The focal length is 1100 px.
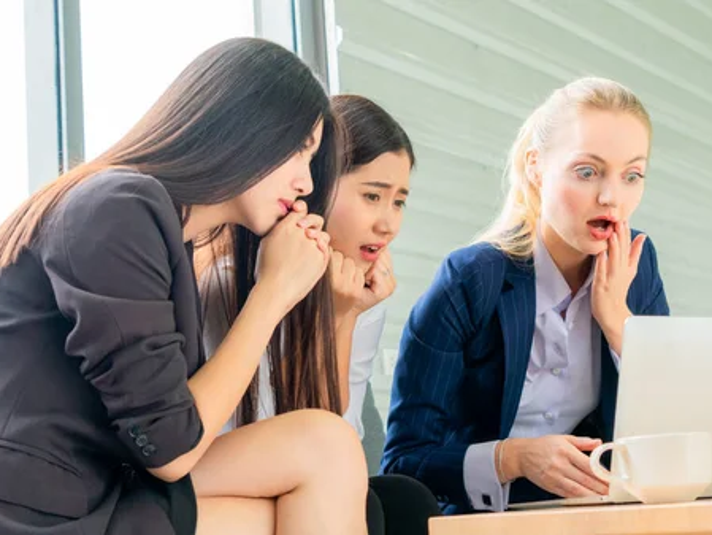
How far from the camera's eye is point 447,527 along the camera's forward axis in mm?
858

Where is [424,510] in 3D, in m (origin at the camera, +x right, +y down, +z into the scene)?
(0.08, 0.30, 1.35)

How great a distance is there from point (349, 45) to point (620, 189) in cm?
134

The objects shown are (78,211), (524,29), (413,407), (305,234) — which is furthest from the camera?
(524,29)

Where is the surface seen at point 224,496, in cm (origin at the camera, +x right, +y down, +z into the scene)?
(-14, 24, 116)

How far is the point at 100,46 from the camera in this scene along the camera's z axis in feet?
7.87

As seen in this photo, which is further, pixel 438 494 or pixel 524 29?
pixel 524 29

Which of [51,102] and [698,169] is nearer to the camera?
[51,102]

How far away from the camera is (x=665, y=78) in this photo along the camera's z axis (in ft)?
14.0

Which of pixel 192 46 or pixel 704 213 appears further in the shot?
pixel 704 213

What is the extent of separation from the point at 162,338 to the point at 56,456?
14 centimetres

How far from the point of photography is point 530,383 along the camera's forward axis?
1.76 m

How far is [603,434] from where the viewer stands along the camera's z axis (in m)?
1.70

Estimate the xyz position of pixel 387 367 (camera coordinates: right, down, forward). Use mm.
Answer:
(82, 259, 2866)

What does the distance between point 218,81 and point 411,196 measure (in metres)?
1.76

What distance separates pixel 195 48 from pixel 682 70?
242cm

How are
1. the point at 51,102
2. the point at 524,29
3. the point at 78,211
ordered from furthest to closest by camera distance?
the point at 524,29 → the point at 51,102 → the point at 78,211

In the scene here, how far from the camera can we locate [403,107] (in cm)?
302

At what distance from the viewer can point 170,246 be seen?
113cm

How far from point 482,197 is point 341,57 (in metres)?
0.62

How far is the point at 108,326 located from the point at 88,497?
16 cm

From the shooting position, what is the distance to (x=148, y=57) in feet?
8.23

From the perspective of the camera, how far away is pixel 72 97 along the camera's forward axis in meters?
2.28
